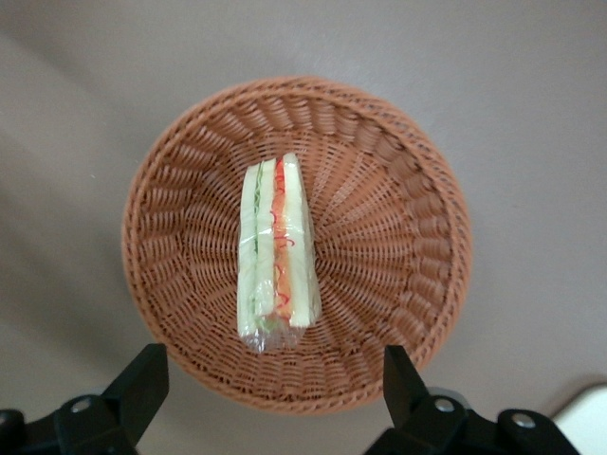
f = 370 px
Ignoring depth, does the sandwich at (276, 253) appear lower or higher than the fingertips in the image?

The sandwich at (276, 253) is higher in the image.

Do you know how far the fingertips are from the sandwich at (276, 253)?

I'd put it at 101 mm.

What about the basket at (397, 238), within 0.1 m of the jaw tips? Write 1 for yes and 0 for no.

0

